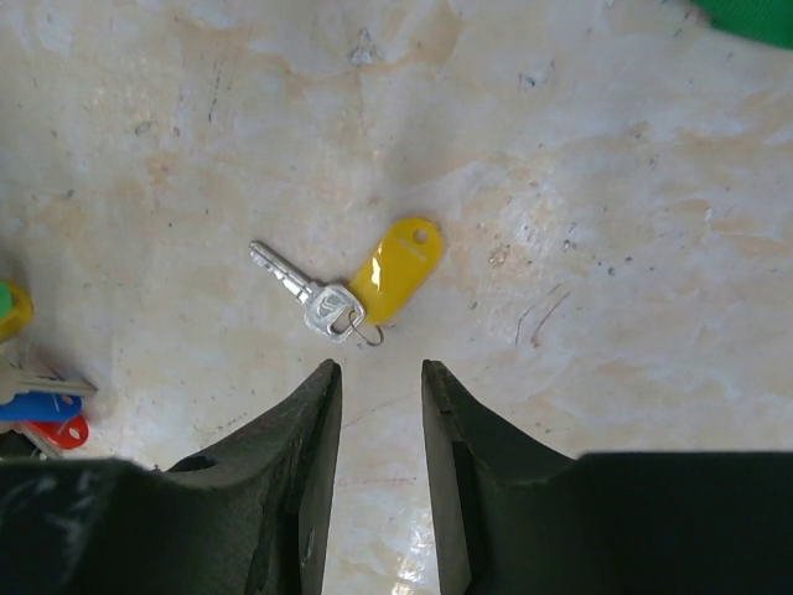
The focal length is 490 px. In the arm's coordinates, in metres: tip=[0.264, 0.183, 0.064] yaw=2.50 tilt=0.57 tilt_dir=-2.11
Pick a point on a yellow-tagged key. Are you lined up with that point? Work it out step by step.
Yellow-tagged key: at (405, 257)
Where the gripper would land: (393, 312)
Offset right in the picture ≈ 0.004 m
Offset up in the picture ≈ 0.023 m
Picture right, in the arm's axes = (cos(yaw), sin(yaw)) = (cos(2.50), sin(2.50)) = (-0.801, 0.598)
Picture up, in the arm's axes = (-sin(yaw), cos(yaw)) = (-0.598, -0.801)
Move = offset right * picture right + offset up * picture up = 0.004 * (-0.801, 0.598) + 0.023 * (-0.598, -0.801) = (-0.017, -0.016) m
Goal = tip + move = (0.264, 0.183) + (-0.017, -0.016) = (0.247, 0.167) m
Length of the move = sqrt((-0.017)^2 + (-0.016)^2) = 0.023 m
Lined up (within 0.02 m)? 0.023 >= 0.02, so no
